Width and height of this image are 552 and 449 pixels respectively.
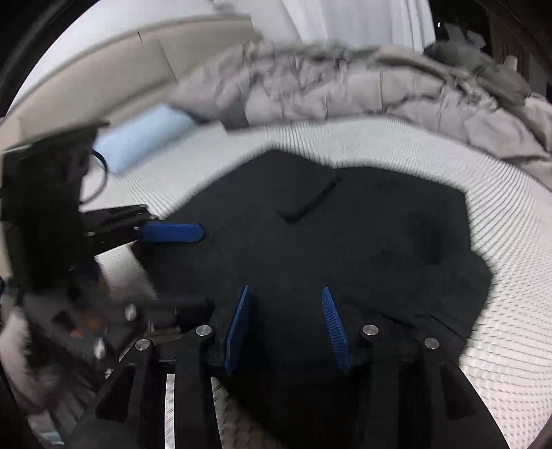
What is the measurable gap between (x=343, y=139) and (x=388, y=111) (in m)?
0.206

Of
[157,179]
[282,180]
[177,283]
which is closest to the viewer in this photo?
[177,283]

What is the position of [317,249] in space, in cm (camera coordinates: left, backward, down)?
(-2.7, -17.7, 1.2)

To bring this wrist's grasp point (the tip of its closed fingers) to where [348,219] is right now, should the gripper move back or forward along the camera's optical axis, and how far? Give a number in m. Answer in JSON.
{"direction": "forward", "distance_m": 0.065}

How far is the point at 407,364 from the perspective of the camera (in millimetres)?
60

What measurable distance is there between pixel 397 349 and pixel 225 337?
0.067m

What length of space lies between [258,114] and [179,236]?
45.8 centimetres

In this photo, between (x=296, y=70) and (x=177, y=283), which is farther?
(x=296, y=70)

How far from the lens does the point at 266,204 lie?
0.715 feet

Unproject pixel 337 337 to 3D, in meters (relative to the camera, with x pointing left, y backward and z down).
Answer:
(-0.023, -0.085, 0.045)

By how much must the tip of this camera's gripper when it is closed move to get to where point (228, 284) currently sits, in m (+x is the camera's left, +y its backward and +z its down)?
(0.046, -0.030, 0.001)

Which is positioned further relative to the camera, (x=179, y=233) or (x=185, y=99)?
(x=185, y=99)

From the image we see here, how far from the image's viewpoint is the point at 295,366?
0.122m

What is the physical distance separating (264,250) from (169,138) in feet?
2.123

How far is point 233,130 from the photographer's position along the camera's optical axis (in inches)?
21.52

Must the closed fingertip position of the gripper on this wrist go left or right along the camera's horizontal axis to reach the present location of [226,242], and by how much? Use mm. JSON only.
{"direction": "left", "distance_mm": 55}

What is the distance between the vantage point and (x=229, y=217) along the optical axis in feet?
0.695

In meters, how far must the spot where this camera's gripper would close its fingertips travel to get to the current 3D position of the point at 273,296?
0.026

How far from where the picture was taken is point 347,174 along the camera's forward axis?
0.788 ft

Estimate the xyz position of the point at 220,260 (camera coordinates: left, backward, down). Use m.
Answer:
(0.055, -0.176, 0.021)

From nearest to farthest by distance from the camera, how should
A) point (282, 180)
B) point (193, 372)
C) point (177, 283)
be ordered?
point (193, 372)
point (177, 283)
point (282, 180)

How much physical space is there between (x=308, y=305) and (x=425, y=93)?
610 millimetres

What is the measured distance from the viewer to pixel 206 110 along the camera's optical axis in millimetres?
564

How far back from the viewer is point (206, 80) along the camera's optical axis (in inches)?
21.38

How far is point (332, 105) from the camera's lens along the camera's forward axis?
19.14 inches

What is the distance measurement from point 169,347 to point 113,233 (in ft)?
0.455
